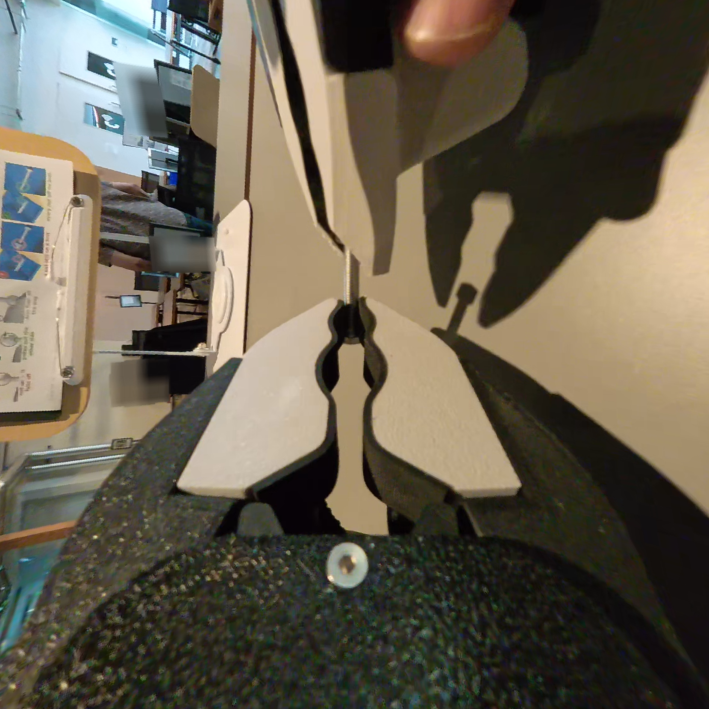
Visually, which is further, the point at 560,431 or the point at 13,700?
the point at 560,431

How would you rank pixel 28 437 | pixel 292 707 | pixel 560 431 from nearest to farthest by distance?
pixel 292 707 → pixel 560 431 → pixel 28 437

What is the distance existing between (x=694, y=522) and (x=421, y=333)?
0.273ft

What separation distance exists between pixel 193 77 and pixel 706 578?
85.19 inches

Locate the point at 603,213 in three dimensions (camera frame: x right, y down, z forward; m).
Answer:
(0.077, -0.044, 0.105)

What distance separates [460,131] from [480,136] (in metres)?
0.064

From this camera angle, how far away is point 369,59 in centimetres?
6.7

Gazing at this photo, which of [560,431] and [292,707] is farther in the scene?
[560,431]

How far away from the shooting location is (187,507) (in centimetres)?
6.2

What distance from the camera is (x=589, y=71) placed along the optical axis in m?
0.107

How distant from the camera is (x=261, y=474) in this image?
0.223 feet

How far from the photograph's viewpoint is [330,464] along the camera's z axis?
0.076m

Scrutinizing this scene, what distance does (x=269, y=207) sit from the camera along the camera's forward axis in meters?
0.333

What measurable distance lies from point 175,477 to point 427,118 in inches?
3.96

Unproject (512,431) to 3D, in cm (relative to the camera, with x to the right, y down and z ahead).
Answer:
(3.5, 1.7, 7.8)

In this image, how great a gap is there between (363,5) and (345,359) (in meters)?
0.174

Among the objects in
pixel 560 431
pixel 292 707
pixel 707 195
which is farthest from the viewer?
pixel 560 431

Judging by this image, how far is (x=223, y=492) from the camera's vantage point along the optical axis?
0.212 feet

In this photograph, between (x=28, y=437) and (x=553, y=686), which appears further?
(x=28, y=437)

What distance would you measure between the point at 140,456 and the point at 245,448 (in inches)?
0.80

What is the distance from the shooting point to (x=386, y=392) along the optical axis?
87 millimetres

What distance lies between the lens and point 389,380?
0.090 m

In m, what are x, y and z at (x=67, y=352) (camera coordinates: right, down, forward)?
(-0.313, -0.002, 0.373)
